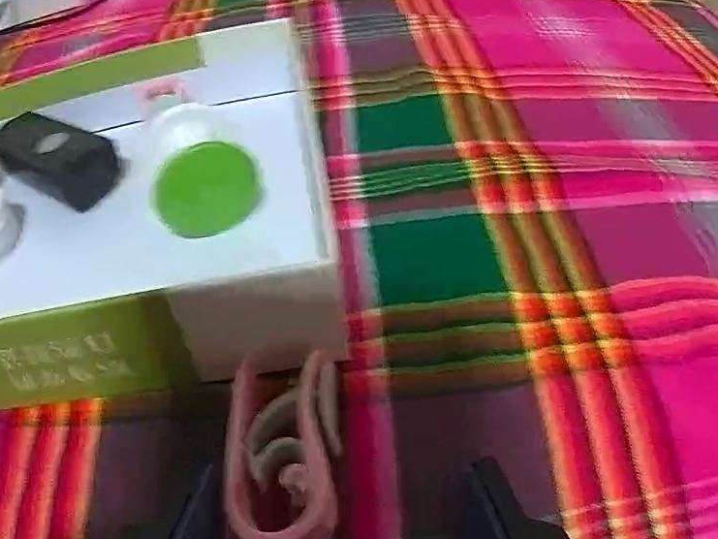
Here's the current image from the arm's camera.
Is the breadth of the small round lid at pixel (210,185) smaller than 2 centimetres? No
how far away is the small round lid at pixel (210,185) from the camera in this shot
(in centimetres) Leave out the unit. 17.5
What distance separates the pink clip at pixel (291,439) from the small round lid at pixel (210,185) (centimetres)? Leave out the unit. 8.3
